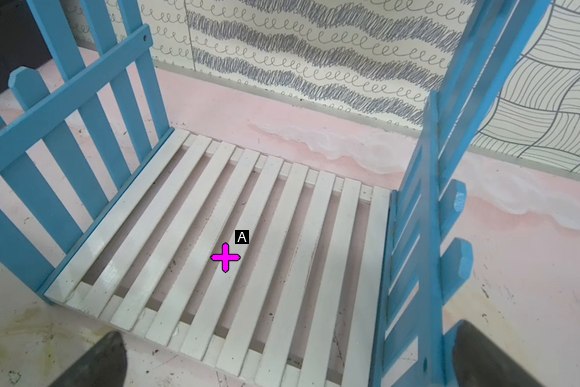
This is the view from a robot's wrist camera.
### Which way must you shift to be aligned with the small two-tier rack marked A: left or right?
left

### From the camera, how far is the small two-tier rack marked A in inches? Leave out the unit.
12.2

